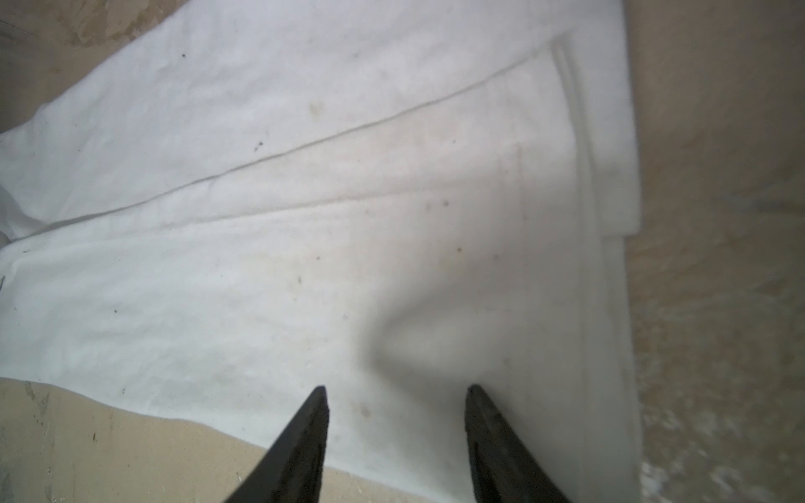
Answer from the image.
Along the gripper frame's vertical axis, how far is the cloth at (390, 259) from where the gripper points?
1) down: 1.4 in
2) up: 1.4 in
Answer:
2
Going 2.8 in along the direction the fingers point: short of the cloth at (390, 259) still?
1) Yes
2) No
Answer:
2
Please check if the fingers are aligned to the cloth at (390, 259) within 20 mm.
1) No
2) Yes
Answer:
1
